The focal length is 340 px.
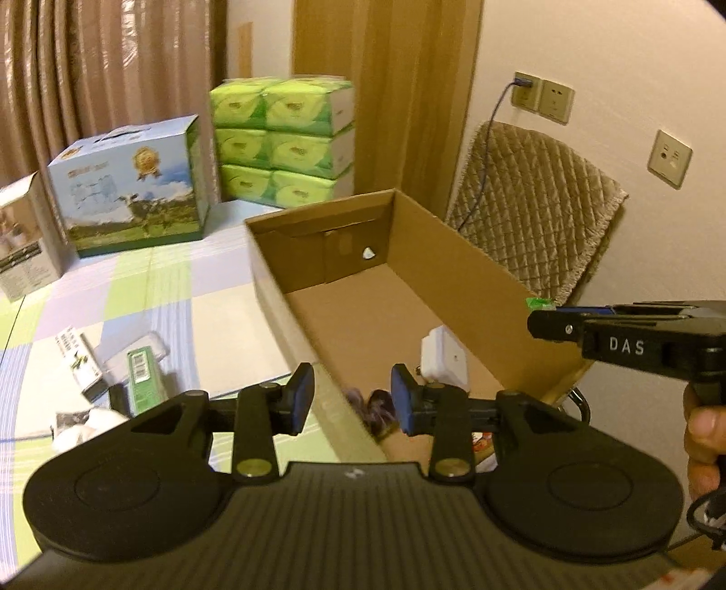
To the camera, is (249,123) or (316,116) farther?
(249,123)

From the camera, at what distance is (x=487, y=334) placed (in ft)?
1.227

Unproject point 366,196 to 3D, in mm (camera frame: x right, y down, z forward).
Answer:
(17, -120, 432)

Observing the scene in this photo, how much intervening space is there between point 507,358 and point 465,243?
13.9 centimetres

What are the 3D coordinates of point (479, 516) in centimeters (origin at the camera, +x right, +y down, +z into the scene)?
(2.2, 3.9, 4.5)

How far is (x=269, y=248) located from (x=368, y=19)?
54.8 cm

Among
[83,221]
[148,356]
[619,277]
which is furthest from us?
[619,277]

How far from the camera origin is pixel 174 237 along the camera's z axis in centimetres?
53.7

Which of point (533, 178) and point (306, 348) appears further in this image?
point (533, 178)

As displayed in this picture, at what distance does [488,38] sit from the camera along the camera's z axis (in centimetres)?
65.7

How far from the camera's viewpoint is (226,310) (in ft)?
1.438

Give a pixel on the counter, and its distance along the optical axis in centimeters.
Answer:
[191, 290], 46.2 centimeters

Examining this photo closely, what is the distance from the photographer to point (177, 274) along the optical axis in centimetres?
48.6

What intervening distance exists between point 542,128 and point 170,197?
0.792 m

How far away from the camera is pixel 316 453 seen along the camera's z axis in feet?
0.991

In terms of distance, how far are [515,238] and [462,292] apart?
0.441 metres

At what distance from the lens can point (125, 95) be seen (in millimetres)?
935

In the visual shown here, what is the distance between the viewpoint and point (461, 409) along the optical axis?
0.086 m
